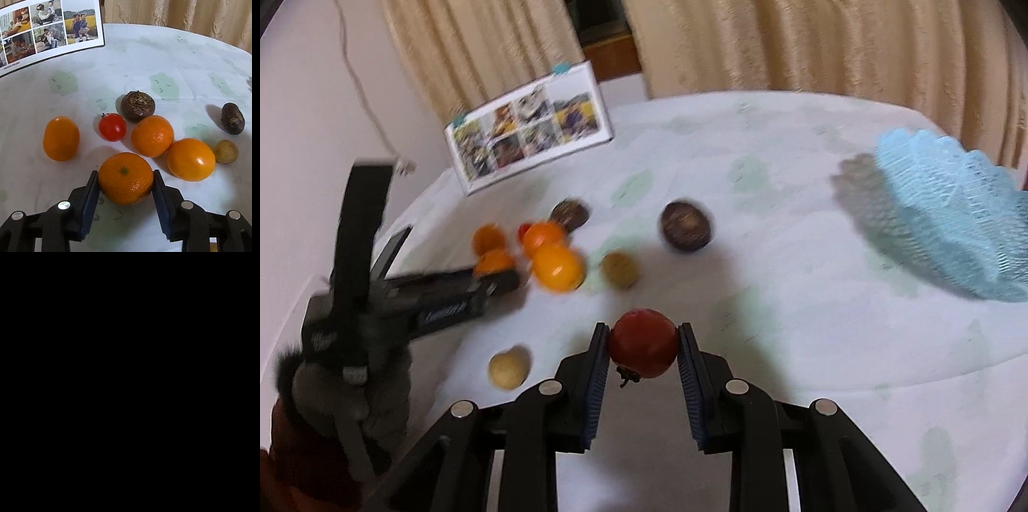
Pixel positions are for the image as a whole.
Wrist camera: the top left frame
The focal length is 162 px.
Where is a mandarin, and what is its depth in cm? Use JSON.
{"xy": [125, 178], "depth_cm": 10.2}
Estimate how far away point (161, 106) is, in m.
0.20
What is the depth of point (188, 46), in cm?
36.3
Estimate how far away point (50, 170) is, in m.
0.14
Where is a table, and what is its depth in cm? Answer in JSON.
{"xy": [179, 64], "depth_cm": 28.4}
